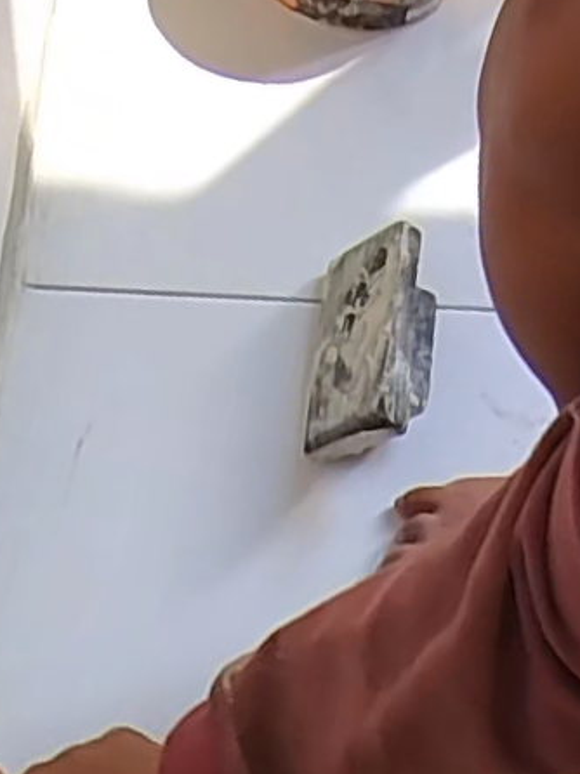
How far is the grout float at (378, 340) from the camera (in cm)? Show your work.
Opposite edges: (385, 226), (361, 453)
True size ≈ 14.0 cm
Size in the image = √((385 − 361)² + (453 − 226)²) = 228 px
Focal length ≈ 1020 px
Depth = focal length × true size / size in the image = 1020 × 14.0 / 228 = 62.6 cm
